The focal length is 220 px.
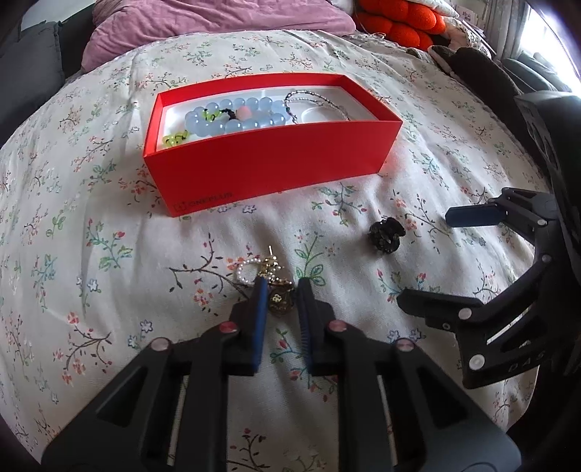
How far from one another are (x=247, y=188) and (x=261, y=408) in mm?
134

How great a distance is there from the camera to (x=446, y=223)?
15.7cm

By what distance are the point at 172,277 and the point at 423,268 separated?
0.164 meters

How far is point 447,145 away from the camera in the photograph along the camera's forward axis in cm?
22.6

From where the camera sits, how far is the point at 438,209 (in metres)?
0.164

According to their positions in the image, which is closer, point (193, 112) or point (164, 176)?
point (164, 176)

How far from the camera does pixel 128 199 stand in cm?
14.1

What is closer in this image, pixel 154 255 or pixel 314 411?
pixel 314 411

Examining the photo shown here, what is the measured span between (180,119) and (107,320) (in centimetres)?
14.9

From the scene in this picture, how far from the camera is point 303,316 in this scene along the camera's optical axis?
0.301ft

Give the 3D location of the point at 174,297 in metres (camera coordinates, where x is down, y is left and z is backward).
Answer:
(0.039, 0.061, -0.113)

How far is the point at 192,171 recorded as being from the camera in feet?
0.391

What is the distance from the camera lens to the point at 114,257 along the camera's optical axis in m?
0.117

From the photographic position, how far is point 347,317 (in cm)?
11.8

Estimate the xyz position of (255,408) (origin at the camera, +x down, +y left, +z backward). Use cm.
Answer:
(9.2, 1.3, -8.6)

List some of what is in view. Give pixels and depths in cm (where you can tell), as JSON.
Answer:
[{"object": "floral bedspread", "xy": [90, 254], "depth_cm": 11.4}, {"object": "small gold-and-dark trinket", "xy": [278, 299], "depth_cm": 12.1}, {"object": "purple pillow", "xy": [217, 21]}, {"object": "thin beaded chain", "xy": [316, 101]}, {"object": "pale blue bead bracelet", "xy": [232, 116]}, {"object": "yellow-green charm", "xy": [176, 138], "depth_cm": 12.9}]

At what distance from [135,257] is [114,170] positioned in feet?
0.324

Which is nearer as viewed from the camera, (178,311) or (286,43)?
(178,311)
